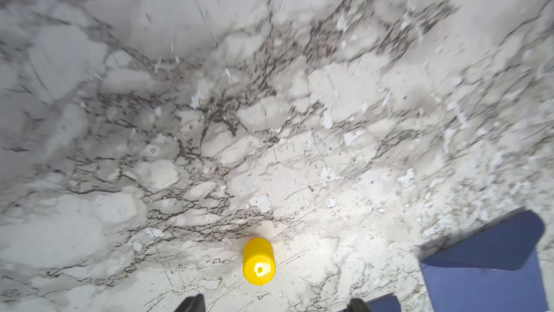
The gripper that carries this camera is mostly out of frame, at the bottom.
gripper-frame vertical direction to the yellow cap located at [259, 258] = down
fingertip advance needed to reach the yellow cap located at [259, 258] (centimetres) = 7
